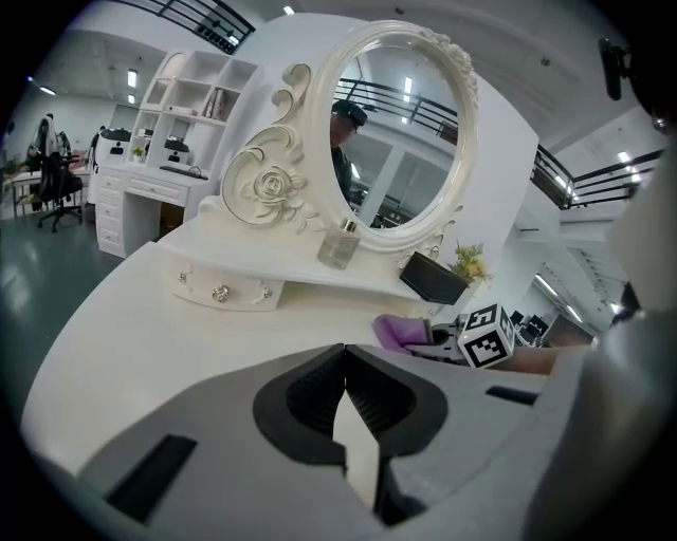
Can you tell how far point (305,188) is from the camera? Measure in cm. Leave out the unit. 28.5
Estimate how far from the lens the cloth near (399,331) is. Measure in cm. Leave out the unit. 30.7
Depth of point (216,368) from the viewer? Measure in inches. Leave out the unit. 5.3
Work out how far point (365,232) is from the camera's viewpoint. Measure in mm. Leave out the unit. 369
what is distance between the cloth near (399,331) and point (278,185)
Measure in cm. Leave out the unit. 36.2
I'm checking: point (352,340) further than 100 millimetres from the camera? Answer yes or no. Yes
